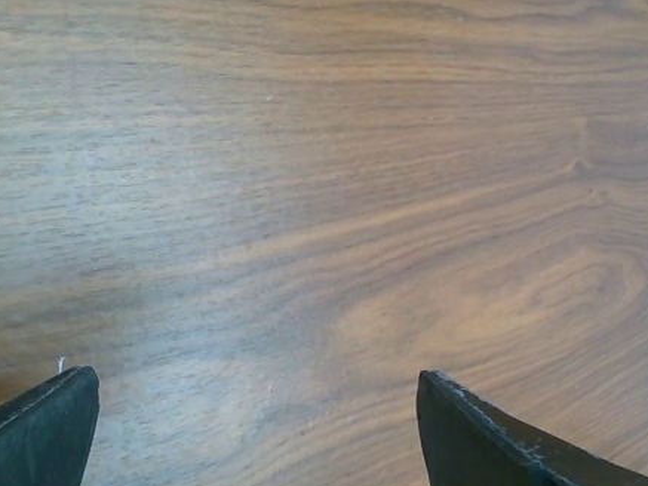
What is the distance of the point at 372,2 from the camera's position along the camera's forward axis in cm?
28.3

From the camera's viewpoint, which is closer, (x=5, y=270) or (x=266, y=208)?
(x=5, y=270)

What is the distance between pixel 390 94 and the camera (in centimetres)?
28.8

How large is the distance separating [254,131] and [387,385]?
0.136m

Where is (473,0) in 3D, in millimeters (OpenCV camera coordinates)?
(80, -130, 326)

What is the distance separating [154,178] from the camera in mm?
215

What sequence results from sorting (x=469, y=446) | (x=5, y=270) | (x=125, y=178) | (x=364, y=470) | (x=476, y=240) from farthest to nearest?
1. (x=476, y=240)
2. (x=364, y=470)
3. (x=125, y=178)
4. (x=5, y=270)
5. (x=469, y=446)

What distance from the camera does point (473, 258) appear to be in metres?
0.320

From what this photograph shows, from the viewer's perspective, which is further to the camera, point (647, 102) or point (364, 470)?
point (647, 102)

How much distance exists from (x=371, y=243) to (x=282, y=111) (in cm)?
7.4

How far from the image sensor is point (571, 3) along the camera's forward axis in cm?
38.2

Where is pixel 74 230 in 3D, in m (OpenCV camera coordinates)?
(-0.087, -0.004, 0.197)

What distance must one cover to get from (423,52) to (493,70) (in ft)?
0.179

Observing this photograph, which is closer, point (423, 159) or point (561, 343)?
point (423, 159)

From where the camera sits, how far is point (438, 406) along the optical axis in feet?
0.421

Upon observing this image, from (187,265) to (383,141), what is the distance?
0.385ft

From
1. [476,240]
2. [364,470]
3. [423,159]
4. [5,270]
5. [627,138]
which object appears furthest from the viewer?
[627,138]

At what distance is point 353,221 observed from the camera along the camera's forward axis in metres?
0.271

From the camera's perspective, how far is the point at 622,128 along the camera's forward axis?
0.416 m

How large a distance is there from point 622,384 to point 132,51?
0.382m

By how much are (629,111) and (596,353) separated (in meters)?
0.171

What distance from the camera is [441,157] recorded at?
30.7 cm

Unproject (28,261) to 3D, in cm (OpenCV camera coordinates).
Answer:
(-9.9, 0.6, 18.7)
